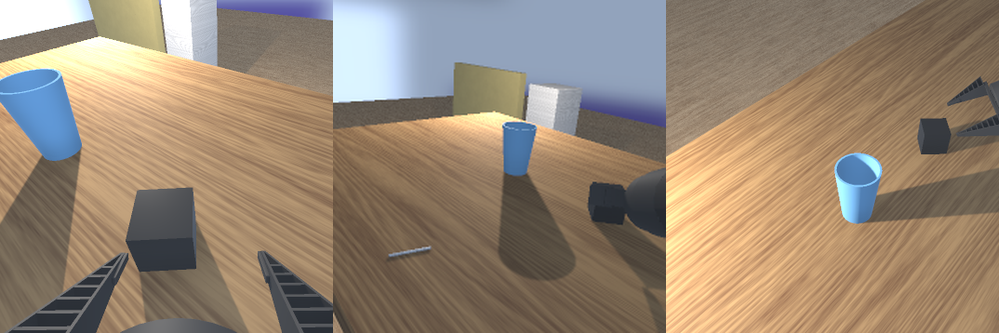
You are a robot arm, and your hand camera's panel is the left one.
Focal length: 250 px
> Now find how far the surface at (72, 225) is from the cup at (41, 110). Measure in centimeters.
About 12.7 centimeters.
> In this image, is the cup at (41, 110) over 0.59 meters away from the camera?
No.
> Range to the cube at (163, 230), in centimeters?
About 18.0 centimeters.
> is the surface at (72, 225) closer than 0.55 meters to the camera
Yes.
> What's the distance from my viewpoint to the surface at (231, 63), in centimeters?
About 242.8 centimeters.
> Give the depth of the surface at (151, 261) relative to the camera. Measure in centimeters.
About 19.8 centimeters.
